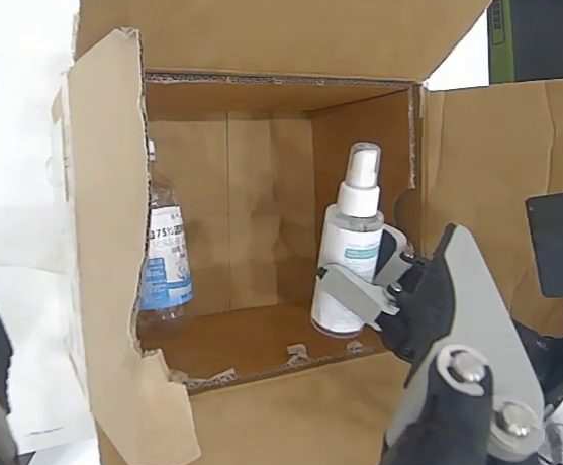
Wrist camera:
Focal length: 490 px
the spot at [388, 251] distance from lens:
37.7 cm.
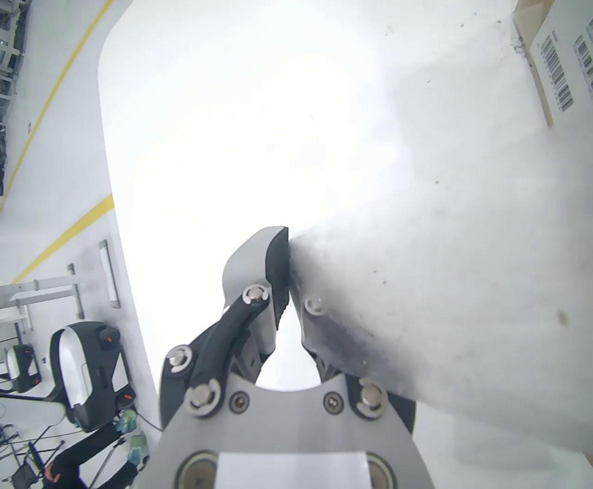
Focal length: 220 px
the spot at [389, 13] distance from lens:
12.4 cm.
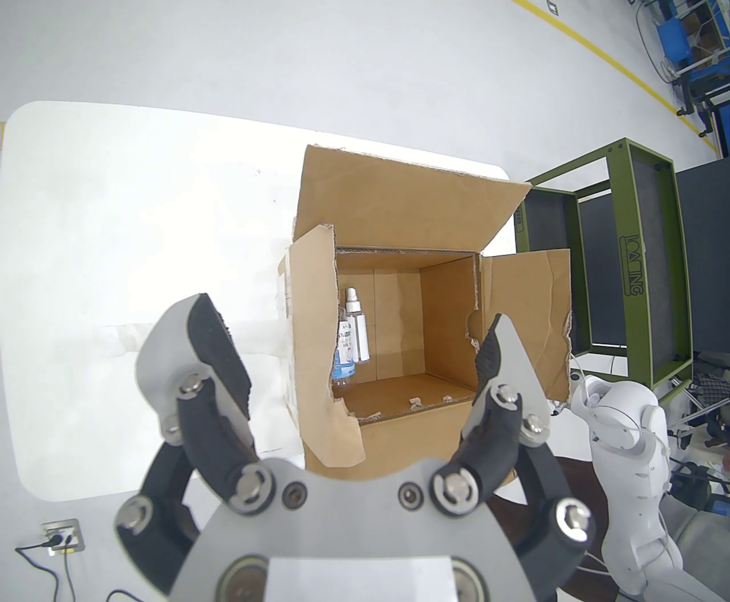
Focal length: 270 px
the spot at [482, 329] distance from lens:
44.2 cm.
